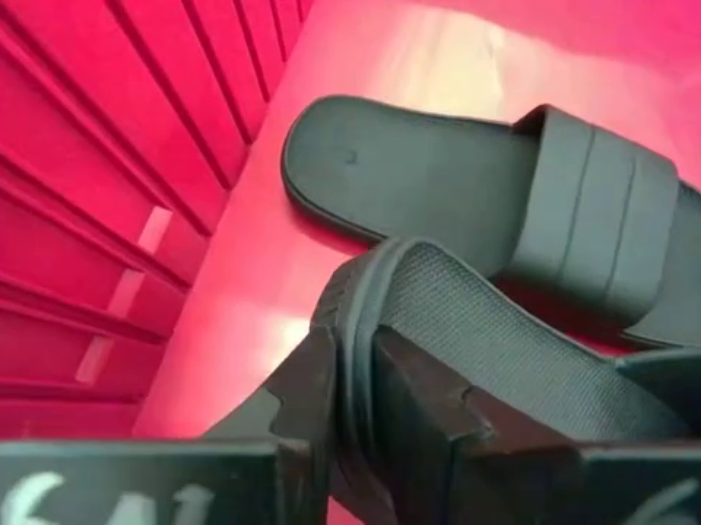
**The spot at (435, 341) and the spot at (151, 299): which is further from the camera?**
spot at (151, 299)

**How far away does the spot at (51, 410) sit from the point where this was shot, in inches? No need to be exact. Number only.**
6

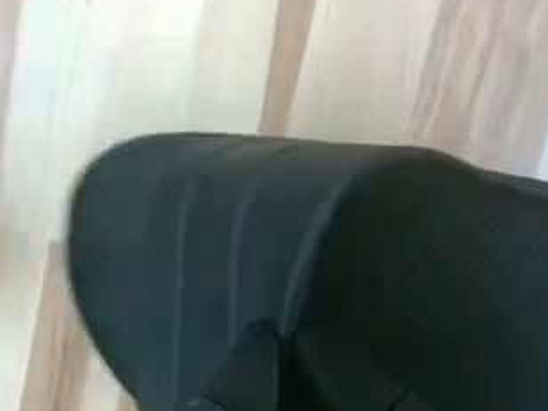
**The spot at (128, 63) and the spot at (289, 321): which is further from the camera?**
spot at (128, 63)

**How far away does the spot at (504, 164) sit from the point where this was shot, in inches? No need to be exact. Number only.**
8

